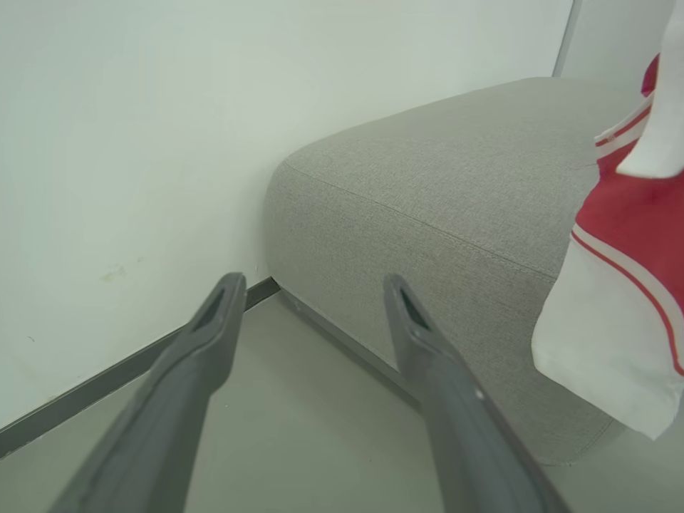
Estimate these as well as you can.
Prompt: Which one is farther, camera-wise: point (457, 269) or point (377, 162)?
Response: Point (377, 162) is the farther one.

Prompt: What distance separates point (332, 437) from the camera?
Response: Somewhere near 501 millimeters.

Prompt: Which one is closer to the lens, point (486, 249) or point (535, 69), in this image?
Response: Point (486, 249).

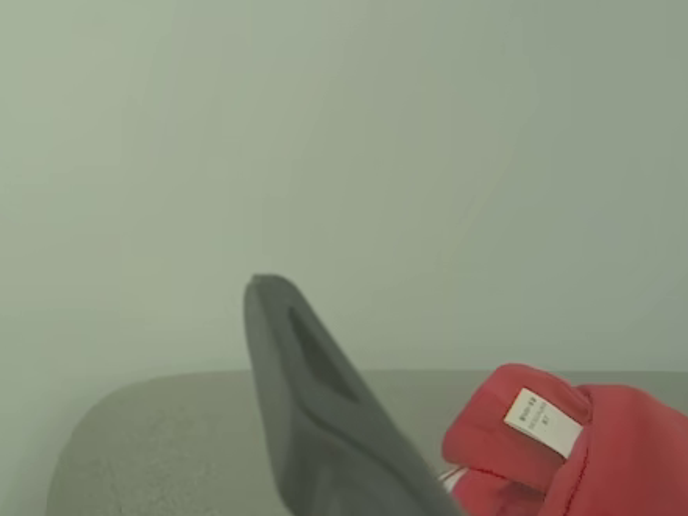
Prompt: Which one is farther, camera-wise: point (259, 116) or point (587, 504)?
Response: Point (259, 116) is the farther one.

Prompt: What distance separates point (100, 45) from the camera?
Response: Somewhere near 550 millimeters.

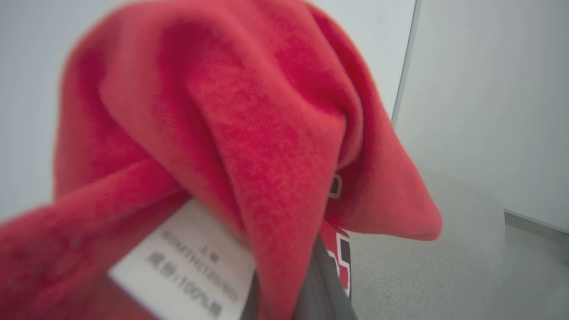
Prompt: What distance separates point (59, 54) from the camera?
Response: Somewhere near 263 millimeters.

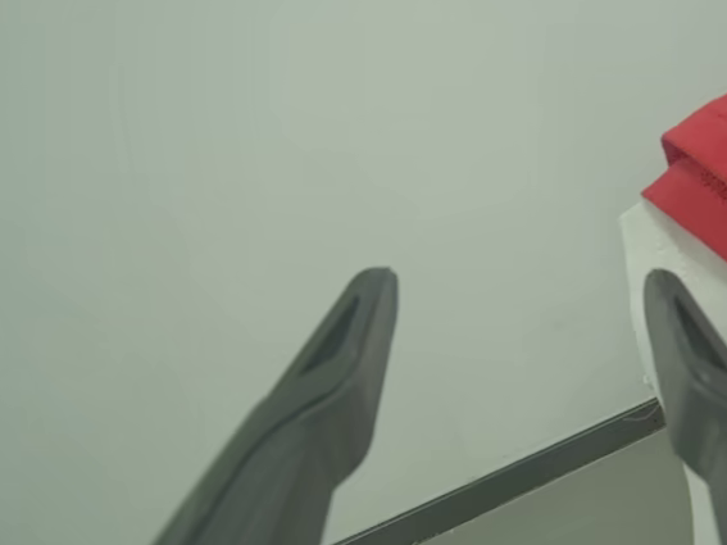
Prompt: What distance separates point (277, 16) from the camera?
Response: Somewhere near 511 millimeters.

